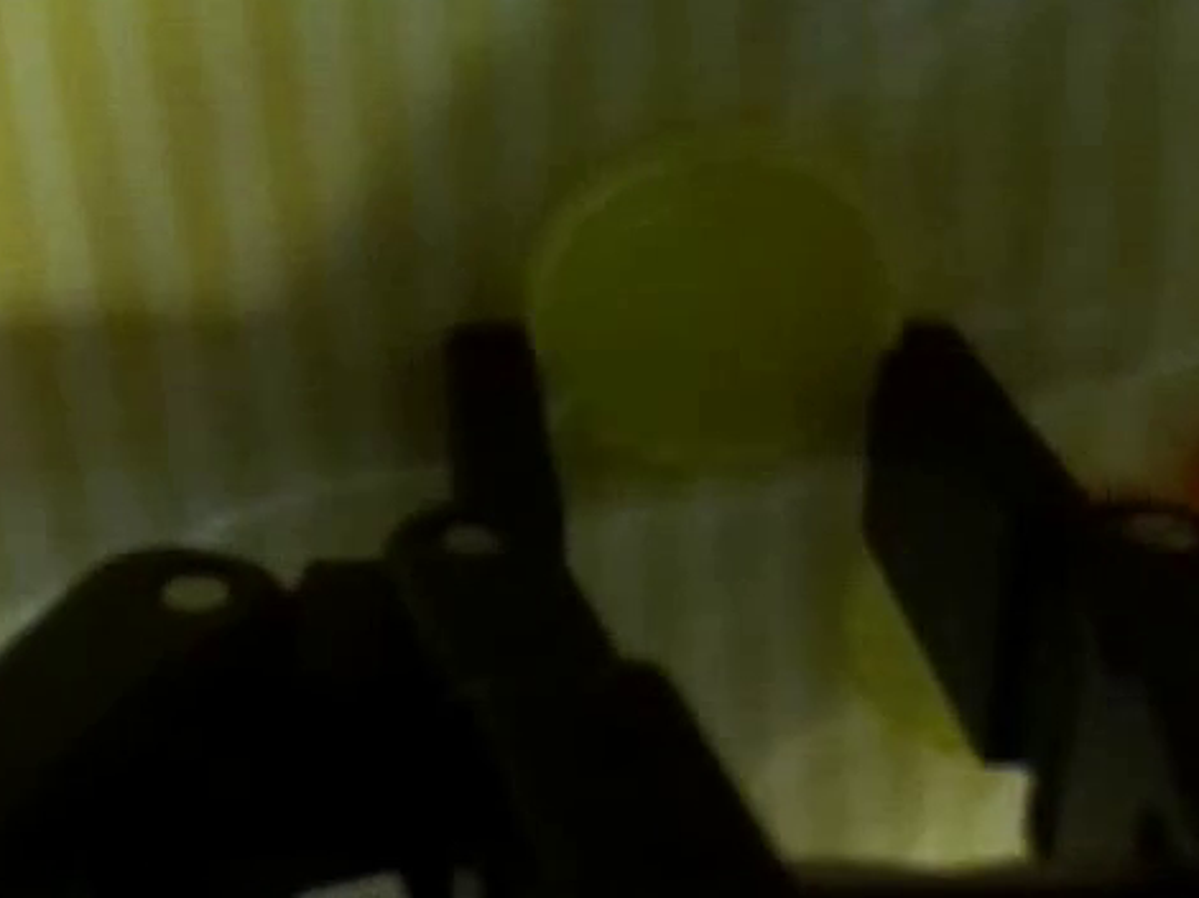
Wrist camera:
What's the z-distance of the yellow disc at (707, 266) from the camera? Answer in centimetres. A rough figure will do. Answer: 16 centimetres
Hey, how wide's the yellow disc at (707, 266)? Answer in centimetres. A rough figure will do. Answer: 3 centimetres
